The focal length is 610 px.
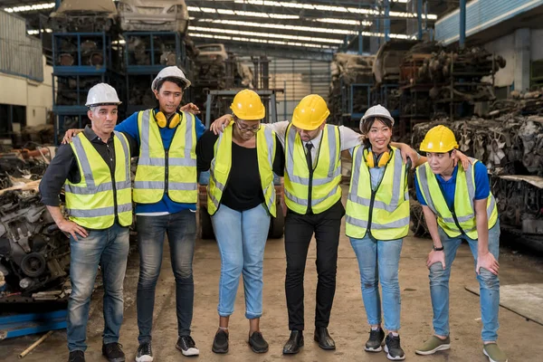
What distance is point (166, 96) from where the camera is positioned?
412 cm

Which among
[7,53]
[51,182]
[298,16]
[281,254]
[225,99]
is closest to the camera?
[51,182]

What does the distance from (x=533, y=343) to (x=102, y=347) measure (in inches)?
127

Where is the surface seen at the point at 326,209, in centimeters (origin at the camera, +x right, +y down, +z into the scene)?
(39, 20, 429)

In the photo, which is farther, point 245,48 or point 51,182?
point 245,48

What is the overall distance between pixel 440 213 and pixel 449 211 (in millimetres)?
70

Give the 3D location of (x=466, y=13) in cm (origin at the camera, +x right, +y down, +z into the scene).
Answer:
(658, -566, 2048)

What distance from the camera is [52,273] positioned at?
495cm

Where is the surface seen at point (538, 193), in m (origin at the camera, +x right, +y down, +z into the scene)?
(3.19, 0.15, 7.28)

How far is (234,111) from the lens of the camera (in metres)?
4.13

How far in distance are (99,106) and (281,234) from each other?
17.9ft

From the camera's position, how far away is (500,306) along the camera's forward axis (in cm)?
554

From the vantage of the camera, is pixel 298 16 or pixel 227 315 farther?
pixel 298 16

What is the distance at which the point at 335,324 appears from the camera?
202 inches

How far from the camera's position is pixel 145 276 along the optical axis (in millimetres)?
4160

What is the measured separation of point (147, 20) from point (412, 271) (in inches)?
347

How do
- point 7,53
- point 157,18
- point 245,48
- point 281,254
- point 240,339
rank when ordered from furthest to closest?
1. point 245,48
2. point 7,53
3. point 157,18
4. point 281,254
5. point 240,339

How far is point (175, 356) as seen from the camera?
14.4ft

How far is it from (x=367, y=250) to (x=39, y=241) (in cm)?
268

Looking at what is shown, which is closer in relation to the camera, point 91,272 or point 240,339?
point 91,272

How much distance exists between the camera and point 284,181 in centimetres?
441

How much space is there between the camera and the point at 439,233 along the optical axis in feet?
14.3

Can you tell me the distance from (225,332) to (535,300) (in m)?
3.06
